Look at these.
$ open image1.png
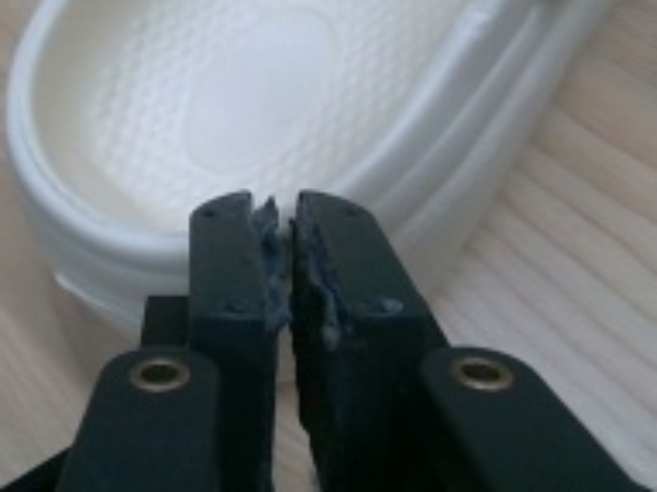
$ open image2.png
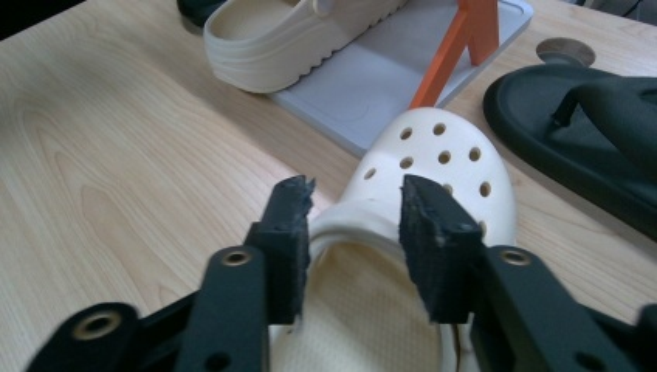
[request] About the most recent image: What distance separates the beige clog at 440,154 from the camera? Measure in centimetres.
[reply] 18.5 centimeters
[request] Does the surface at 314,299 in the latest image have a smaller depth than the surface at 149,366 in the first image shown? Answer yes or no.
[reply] no
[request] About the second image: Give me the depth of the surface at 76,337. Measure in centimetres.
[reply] 5.3 centimeters
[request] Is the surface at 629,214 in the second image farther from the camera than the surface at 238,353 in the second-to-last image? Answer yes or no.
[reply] yes
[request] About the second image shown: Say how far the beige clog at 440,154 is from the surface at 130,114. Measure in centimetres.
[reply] 29.7 centimeters
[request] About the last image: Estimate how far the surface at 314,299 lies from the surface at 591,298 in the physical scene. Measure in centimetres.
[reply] 16.0 centimeters
